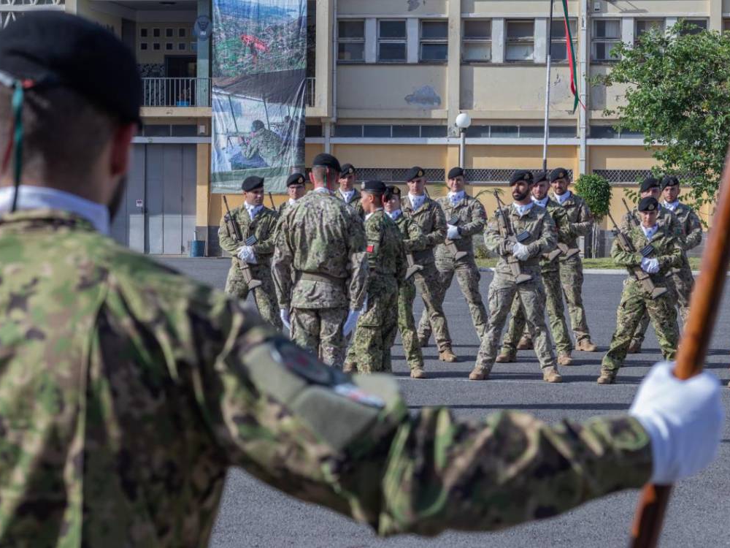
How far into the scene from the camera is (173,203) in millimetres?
43344

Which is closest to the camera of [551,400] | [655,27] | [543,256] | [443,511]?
[443,511]

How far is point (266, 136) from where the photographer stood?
139 feet

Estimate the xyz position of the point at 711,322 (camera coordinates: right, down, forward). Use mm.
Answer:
(583, 82, 2115)

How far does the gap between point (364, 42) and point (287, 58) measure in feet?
8.57

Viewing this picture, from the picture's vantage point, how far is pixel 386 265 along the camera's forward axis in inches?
448

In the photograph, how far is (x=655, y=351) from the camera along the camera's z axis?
14.6 m

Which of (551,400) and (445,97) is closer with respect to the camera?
(551,400)

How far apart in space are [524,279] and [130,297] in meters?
10.8

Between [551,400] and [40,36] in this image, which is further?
[551,400]

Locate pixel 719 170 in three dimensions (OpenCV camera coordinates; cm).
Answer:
(955, -278, 3386)

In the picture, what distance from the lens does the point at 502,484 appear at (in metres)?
1.88

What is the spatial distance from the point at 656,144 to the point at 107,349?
127 feet

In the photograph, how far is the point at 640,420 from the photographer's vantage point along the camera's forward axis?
198cm

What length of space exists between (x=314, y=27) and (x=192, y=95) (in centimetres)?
502

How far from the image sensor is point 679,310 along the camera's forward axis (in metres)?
14.0

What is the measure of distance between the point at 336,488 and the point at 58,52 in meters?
0.82

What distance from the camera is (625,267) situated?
1273 cm

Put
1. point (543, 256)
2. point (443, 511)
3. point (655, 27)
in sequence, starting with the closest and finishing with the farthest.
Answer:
point (443, 511) < point (543, 256) < point (655, 27)

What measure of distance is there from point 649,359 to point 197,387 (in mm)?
12532

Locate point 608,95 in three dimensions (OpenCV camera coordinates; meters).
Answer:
(7.92, -5.81, 40.96)

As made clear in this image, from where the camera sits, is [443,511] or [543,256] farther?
[543,256]

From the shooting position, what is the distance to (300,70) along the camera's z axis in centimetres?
4168
